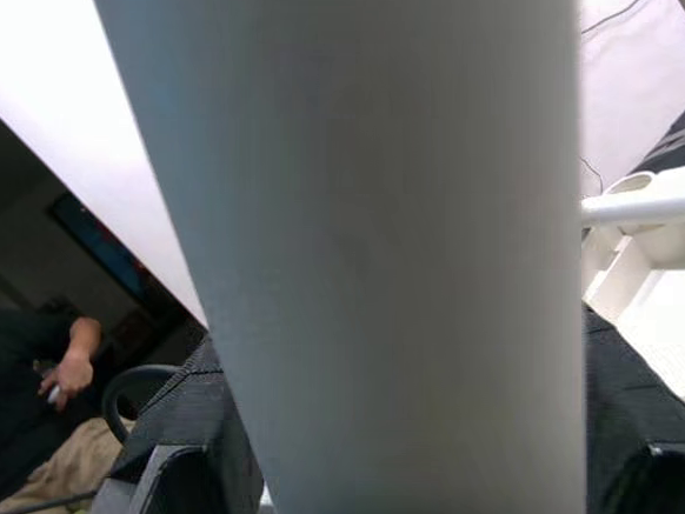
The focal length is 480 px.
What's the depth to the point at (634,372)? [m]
0.068 meters.
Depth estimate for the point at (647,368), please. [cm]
6.8 centimeters.
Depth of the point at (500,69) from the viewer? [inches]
1.6 inches.
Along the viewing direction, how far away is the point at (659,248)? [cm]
34.4 centimeters.
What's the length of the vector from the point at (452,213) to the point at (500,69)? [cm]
1.3 centimeters.
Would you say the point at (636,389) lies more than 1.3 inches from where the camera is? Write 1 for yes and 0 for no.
1
